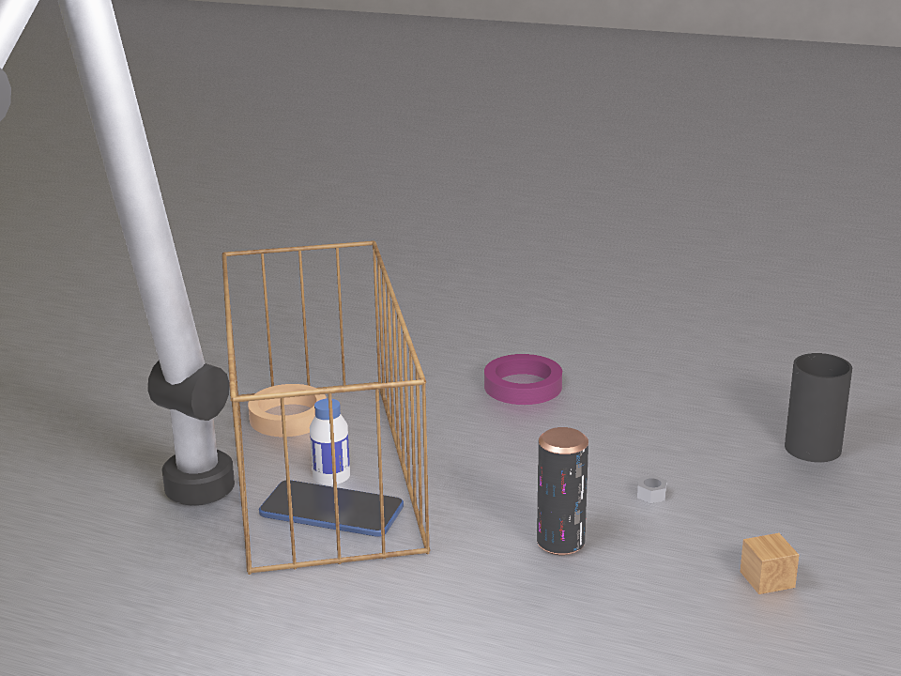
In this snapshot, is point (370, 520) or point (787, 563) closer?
point (787, 563)

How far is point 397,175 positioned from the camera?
2640 millimetres

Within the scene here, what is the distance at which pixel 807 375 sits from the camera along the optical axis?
155.6cm

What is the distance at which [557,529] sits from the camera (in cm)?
140.6

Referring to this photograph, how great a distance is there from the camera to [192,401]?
1461mm

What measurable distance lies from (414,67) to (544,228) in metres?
1.271

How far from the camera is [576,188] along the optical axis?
2.551 m

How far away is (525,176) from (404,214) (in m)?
0.318

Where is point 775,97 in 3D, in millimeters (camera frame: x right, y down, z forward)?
(782, -579, 3150)

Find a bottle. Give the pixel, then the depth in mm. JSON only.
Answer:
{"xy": [324, 446], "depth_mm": 1541}

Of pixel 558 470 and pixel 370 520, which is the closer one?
pixel 558 470

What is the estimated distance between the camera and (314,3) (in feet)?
13.824

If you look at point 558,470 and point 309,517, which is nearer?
point 558,470

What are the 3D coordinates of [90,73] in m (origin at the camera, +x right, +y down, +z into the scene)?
(-0.348, -0.256, 1.268)

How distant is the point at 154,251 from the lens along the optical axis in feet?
4.519

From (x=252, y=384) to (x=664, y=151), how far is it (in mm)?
1284

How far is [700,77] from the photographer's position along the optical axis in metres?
3.335

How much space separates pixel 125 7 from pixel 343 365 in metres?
2.904
